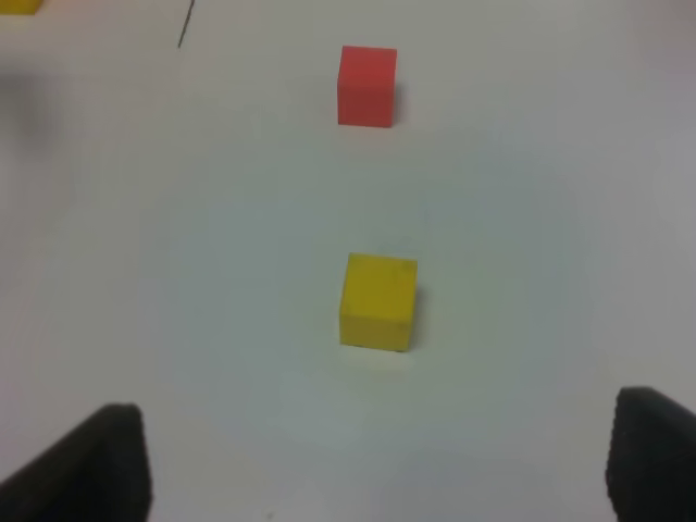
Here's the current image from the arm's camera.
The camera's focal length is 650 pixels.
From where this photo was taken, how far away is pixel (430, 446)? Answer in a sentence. From the look of it, pixel (430, 446) is 13.8 in from the camera.
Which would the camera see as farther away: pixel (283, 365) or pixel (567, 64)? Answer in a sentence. In this photo, of pixel (283, 365) and pixel (567, 64), the more distant one is pixel (567, 64).
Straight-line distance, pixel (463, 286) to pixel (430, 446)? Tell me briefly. distance from pixel (463, 286) to pixel (430, 446) is roughly 4.2 in
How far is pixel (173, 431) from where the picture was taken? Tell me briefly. The distance between the lens and pixel (173, 431) is 14.1 in.
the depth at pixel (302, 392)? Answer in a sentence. The estimated depth of pixel (302, 392) from the camera is 14.6 in.
